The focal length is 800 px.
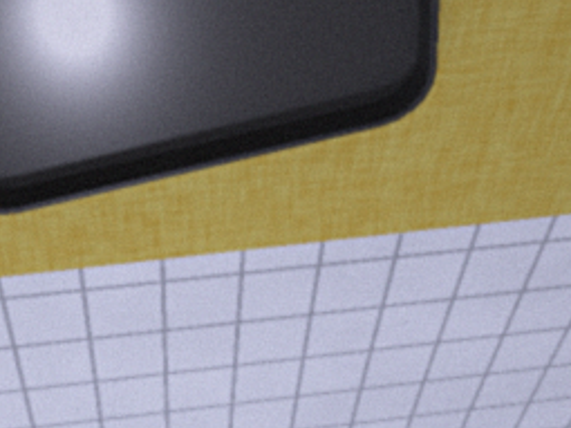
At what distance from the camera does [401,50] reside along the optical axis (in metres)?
0.290

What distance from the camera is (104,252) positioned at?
331mm

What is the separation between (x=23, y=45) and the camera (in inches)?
9.87

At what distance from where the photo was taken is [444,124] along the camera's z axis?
1.066 feet

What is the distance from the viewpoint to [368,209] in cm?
35.0

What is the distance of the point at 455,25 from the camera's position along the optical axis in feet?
0.959

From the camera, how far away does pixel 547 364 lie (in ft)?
1.555

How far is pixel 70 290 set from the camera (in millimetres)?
344
